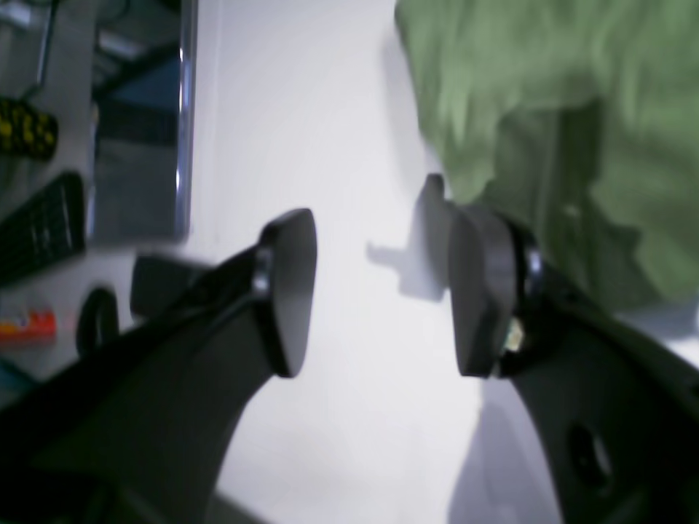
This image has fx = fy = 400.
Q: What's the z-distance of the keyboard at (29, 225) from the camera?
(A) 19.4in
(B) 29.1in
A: B
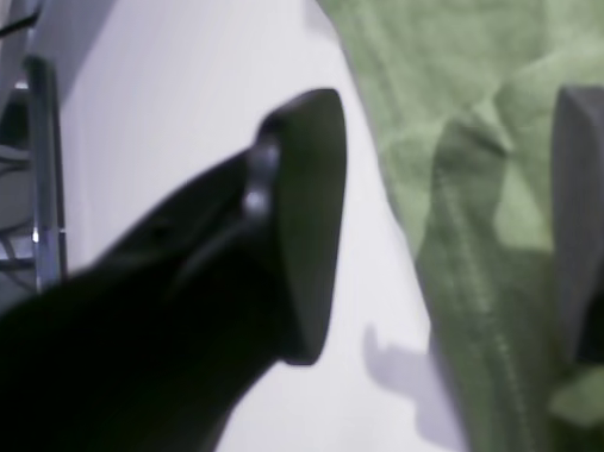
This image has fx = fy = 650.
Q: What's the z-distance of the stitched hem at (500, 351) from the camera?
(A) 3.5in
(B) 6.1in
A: B
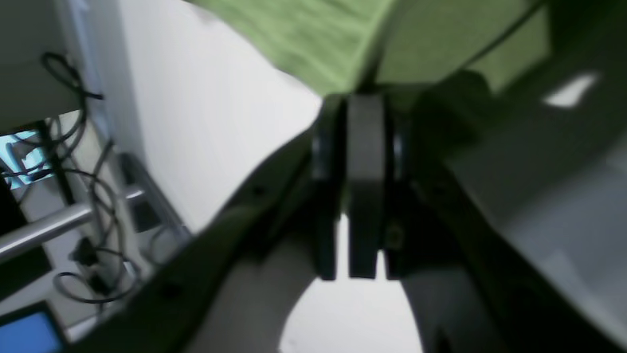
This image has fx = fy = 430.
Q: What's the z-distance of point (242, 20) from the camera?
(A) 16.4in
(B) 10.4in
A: B
